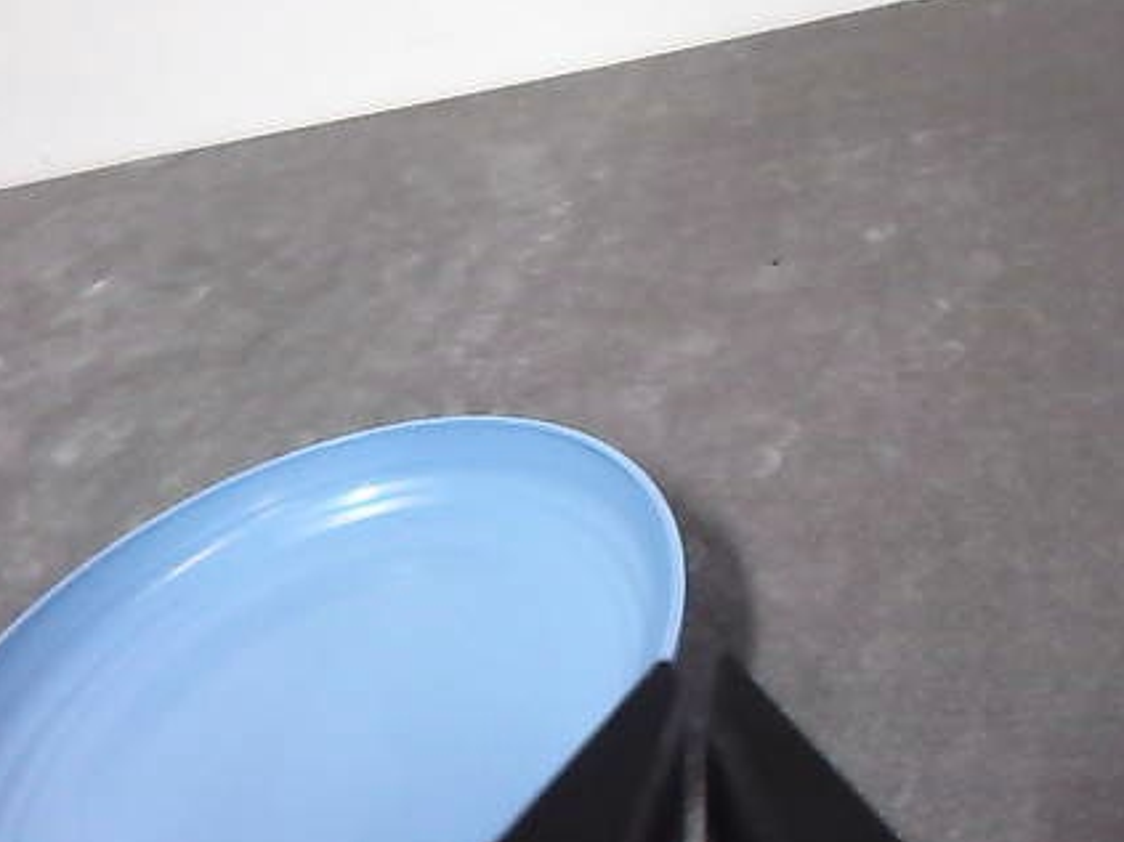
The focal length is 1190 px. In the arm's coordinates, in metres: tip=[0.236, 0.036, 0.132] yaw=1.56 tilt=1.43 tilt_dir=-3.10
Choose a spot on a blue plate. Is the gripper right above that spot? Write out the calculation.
Blue plate: at (245, 739)
Where the gripper would land: below the image
Gap right in the image ≈ -0.150 m
Gap up in the image ≈ 0.131 m
Image right, in the arm's axes = (cos(yaw), sin(yaw)) = (cos(1.56), sin(1.56)) = (0.011, 1.000)
Image up, in the arm's axes = (-sin(yaw), cos(yaw)) = (-1.000, 0.011)
Move = gap right * image right + gap up * image up = -0.150 * (0.011, 1.000) + 0.131 * (-1.000, 0.011) = (-0.133, -0.149) m
New position = tip + move = (0.236, 0.036) + (-0.133, -0.149) = (0.103, -0.113) m
Length of the move = sqrt((-0.133)^2 + (-0.149)^2) = 0.200 m
Lined up (within 0.02 m)? 0.200 >= 0.02, so no
